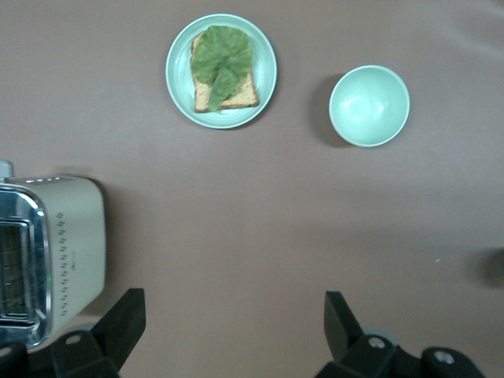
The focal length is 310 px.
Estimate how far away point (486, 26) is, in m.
0.55
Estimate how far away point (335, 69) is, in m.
0.56
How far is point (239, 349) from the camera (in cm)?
63.6
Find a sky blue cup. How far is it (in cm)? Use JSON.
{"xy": [370, 98], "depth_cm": 55.6}
